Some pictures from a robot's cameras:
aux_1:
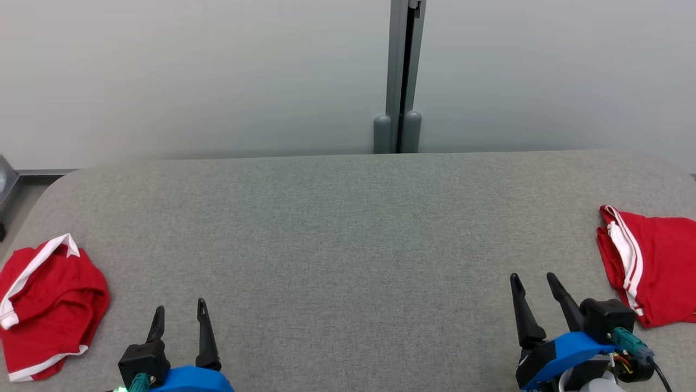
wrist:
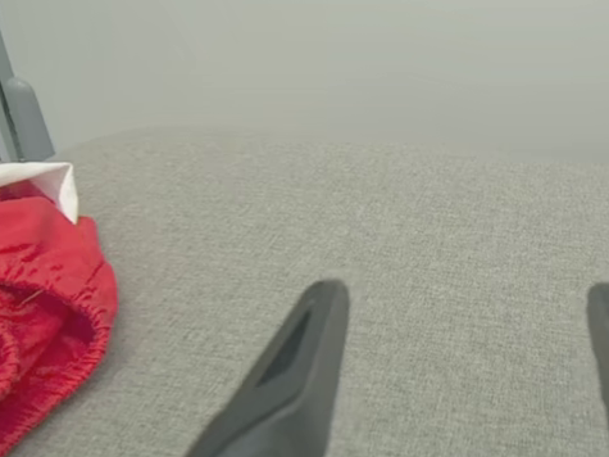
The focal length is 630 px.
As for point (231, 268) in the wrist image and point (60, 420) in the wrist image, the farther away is point (231, 268) in the wrist image.
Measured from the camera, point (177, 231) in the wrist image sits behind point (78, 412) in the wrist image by 10.1 cm.
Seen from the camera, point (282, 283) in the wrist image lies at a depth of 29.3 cm.
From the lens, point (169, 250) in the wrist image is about 33.0 cm away.
